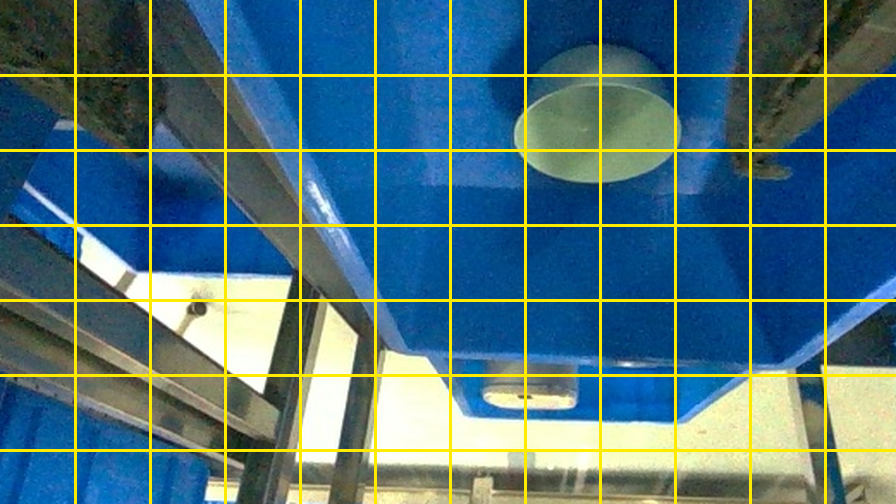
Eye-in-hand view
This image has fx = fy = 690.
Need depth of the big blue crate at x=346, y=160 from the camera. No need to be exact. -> 382 millimetres
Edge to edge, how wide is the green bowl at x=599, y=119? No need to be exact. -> 112 millimetres
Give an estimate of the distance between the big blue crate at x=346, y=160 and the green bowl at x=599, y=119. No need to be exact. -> 237 millimetres
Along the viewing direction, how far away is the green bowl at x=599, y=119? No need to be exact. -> 544 millimetres
